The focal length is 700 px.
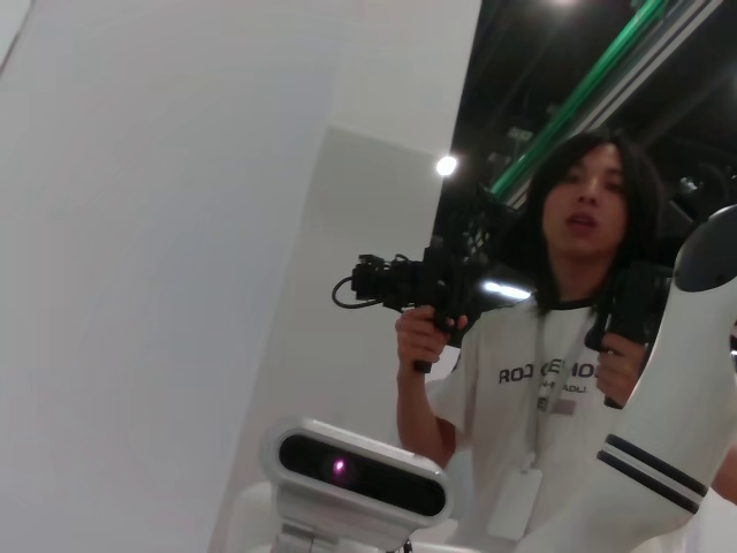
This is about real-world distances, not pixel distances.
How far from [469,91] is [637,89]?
128.3 centimetres

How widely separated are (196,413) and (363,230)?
121.7 cm

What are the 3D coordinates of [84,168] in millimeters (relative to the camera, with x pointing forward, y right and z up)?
(832, -325, 131)

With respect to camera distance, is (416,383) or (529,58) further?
(529,58)

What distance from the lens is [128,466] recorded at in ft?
2.476

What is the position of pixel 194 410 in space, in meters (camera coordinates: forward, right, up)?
(0.786, -0.186, -0.146)

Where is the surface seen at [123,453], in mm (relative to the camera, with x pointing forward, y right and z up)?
(757, -254, -186)

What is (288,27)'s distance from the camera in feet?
3.148

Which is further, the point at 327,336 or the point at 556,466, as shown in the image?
the point at 327,336

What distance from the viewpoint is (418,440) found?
99.2cm

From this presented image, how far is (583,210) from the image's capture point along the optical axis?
100.3 cm

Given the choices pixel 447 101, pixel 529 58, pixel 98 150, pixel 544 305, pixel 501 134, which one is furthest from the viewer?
pixel 501 134

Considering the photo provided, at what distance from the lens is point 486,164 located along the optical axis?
4996 mm

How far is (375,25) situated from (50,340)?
1.721 meters

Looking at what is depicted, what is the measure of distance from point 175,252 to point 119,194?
9.6cm

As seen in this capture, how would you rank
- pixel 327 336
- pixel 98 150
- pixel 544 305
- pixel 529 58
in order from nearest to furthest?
pixel 98 150 < pixel 544 305 < pixel 327 336 < pixel 529 58

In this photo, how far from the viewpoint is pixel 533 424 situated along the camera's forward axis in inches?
38.30

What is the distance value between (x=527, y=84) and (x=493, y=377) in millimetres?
3522

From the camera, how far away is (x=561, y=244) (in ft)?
3.379

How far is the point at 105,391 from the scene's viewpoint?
76.9 cm

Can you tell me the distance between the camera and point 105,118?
2.809 ft

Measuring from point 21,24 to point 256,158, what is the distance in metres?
0.321

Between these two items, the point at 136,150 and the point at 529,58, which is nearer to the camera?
the point at 136,150
